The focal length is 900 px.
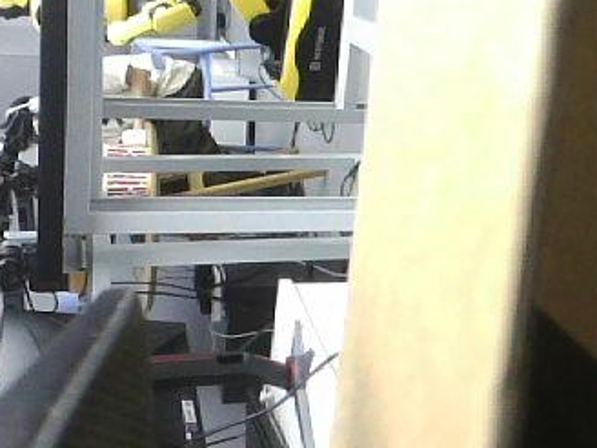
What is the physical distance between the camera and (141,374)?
0.377 feet

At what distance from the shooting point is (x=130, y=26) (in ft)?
11.40

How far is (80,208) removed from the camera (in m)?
1.87

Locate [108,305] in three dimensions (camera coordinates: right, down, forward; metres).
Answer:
(-0.023, 0.010, 0.111)

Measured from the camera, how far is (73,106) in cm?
174.8

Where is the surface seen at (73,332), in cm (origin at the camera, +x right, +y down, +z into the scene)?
(-2.5, 1.2, 10.5)

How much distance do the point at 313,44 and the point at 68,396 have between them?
3.34 m

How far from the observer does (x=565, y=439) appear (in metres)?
0.08

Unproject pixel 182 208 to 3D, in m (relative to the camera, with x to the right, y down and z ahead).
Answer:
(-0.256, -0.035, 2.001)

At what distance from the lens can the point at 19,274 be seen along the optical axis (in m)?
2.24

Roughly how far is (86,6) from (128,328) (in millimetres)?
1654

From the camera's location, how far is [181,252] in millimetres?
2099

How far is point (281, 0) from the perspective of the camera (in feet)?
11.09

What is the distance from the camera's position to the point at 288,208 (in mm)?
2042
